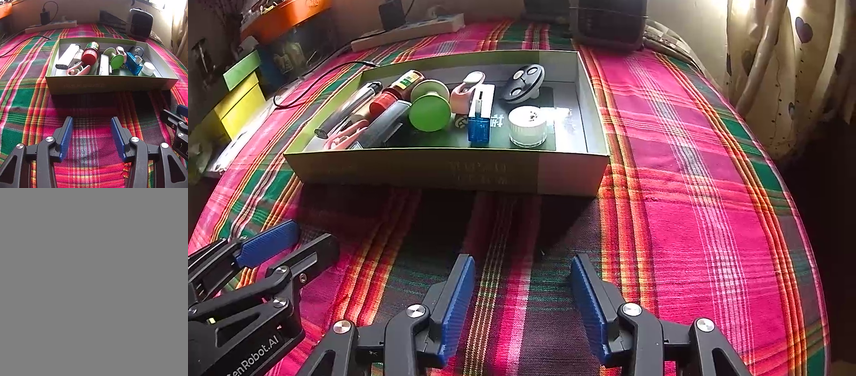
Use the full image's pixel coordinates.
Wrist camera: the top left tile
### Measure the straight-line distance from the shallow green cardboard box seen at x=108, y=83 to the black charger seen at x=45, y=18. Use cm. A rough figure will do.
Straight line: 47 cm.

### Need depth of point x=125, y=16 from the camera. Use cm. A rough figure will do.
Estimated at 45 cm.

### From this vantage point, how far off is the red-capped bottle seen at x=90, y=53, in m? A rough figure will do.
Maybe 0.18 m.

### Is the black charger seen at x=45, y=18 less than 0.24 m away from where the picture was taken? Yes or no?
no

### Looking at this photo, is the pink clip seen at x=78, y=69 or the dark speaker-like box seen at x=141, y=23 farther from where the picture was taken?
The more distant is the dark speaker-like box.

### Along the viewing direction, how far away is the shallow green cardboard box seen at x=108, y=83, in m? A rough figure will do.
Depth: 0.14 m.

